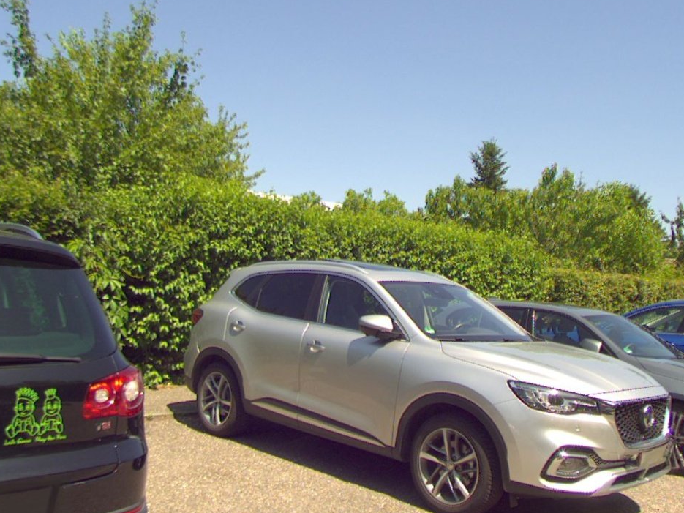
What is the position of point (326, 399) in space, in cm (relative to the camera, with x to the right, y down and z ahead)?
(-12, 110, 571)

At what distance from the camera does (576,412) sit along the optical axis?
15.0ft

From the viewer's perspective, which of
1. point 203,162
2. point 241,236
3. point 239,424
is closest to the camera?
point 239,424

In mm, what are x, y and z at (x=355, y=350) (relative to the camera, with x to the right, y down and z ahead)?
(104, 705, 5568)

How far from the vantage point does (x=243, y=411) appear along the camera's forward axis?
6594 millimetres

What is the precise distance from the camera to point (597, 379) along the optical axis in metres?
4.63

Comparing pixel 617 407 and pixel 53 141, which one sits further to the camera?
pixel 53 141

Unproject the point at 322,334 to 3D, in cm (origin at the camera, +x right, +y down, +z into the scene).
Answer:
(-16, 61, 586)

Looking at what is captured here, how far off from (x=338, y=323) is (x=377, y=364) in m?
1.15

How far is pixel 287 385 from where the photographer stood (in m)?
6.06

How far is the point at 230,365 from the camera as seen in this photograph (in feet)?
21.9

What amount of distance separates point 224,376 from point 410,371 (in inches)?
87.3

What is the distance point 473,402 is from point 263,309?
8.23 ft

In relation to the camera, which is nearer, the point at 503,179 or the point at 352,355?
the point at 352,355

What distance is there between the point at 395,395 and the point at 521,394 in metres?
0.98

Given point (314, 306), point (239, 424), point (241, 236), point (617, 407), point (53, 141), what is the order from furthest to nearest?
point (53, 141)
point (241, 236)
point (239, 424)
point (314, 306)
point (617, 407)

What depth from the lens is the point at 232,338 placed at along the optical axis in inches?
259

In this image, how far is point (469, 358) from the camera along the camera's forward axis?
4873mm

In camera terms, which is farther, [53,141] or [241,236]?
[53,141]

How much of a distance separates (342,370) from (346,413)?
315mm

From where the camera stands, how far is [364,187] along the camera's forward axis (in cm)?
4630

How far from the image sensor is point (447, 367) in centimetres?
493

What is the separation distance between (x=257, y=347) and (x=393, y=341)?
1.51 meters
